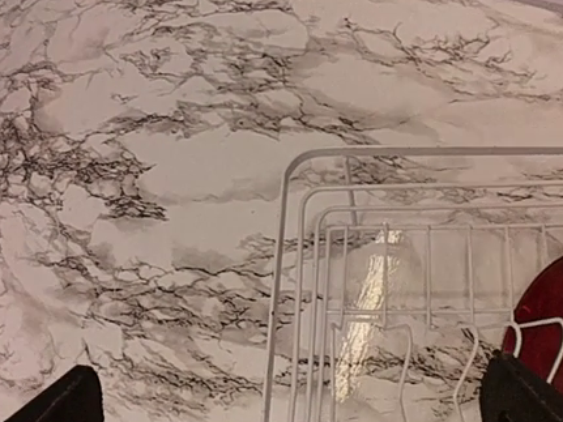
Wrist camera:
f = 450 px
Would the rack at x=409, y=251 have to move left to line up with the gripper?
[A] No
[B] Yes
Answer: B
Does a forward move of 30 centimeters leave the gripper's fingertips short of the rack at x=409, y=251?
[A] Yes
[B] No
Answer: B
